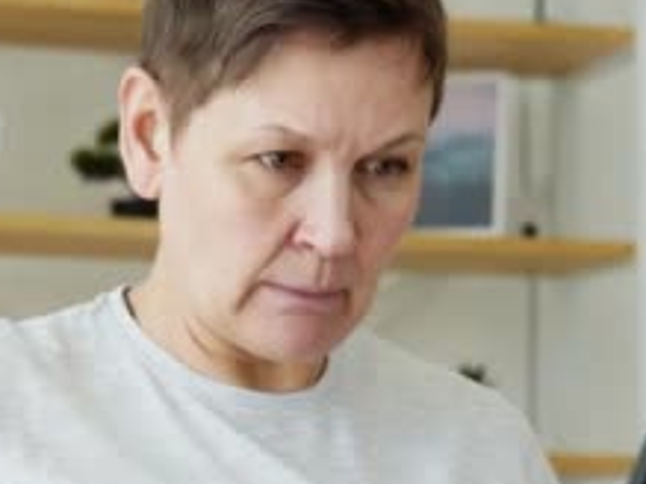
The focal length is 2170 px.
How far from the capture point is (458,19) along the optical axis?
3.31 metres

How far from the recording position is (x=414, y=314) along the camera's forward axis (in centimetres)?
359

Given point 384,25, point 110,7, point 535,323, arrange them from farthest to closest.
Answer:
point 535,323
point 110,7
point 384,25

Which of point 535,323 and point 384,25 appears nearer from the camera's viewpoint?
point 384,25

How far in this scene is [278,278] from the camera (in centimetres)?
118

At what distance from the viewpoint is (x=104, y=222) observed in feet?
10.1

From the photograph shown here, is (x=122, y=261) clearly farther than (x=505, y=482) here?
Yes

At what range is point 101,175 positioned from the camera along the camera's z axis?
3191mm

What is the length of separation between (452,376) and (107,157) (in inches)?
75.2

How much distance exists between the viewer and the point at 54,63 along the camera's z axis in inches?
135

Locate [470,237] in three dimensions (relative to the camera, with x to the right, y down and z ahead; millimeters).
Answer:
(221, -6, 3260)

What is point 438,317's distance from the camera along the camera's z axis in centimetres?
360

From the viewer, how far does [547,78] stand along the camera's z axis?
12.0 ft

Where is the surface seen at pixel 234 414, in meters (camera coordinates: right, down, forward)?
(-0.05, 0.10, 1.21)

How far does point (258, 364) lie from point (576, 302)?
2392 millimetres

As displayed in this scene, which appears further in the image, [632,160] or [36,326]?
[632,160]

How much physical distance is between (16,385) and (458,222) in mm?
2209

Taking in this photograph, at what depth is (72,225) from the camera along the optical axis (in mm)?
3064

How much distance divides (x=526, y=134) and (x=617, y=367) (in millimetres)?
438

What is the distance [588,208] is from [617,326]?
0.22 metres

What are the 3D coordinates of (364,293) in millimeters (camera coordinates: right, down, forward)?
(23, 29, 1197)

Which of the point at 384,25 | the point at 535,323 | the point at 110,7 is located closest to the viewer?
the point at 384,25

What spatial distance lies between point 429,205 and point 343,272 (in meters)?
2.20
